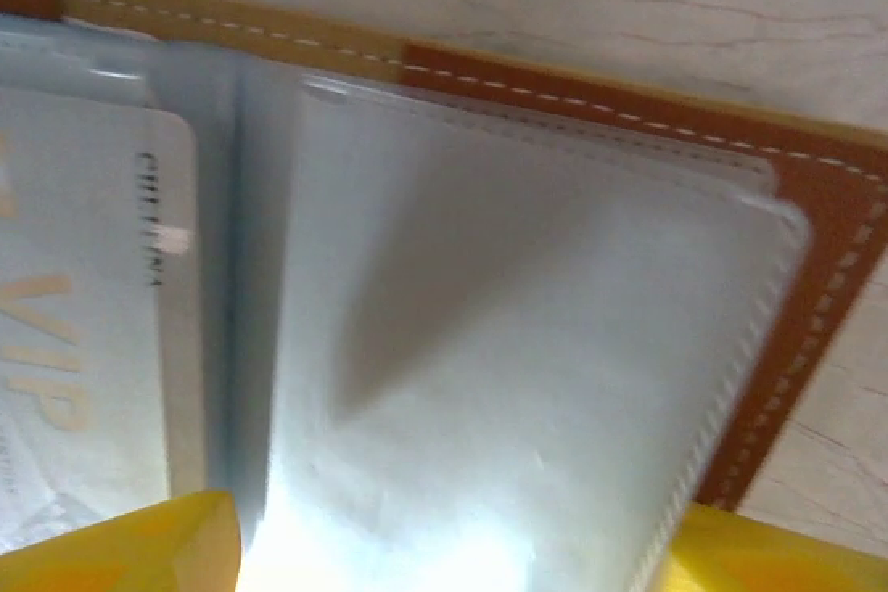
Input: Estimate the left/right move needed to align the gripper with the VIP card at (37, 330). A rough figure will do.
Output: left: 0.05 metres
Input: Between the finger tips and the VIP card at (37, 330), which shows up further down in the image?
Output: the finger tips
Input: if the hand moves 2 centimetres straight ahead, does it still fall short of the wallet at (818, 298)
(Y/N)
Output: N
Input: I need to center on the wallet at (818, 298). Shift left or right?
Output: right
